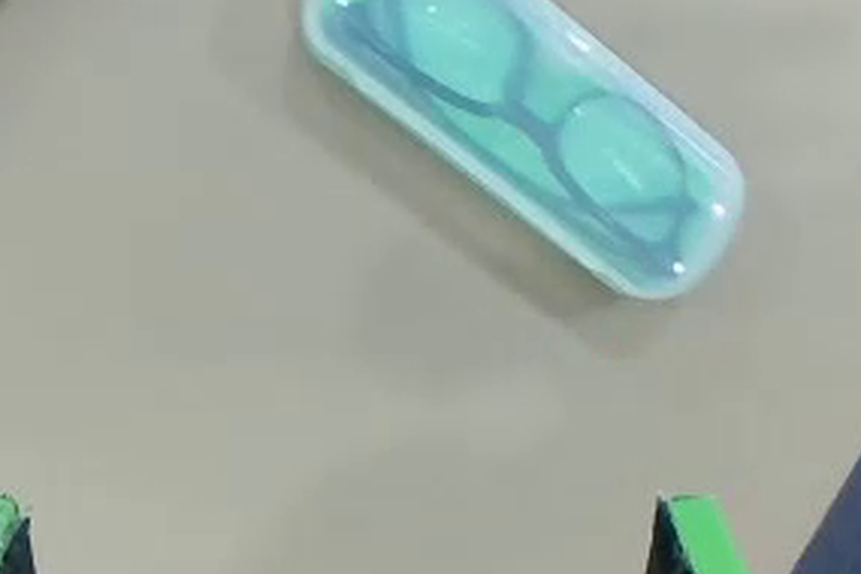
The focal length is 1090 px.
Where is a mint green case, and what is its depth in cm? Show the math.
Location: (415, 16)
Endpoints: (469, 177), (584, 30)
Span in pixels = √((584 - 469)² + (177 - 30)²) = 187 px
True span ≈ 6.0 cm
Depth = focal length × true span / span in pixels = 1090 × 6.0 / 187 = 35.0 cm
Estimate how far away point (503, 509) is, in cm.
36.3
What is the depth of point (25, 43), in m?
0.329
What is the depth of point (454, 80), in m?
0.336
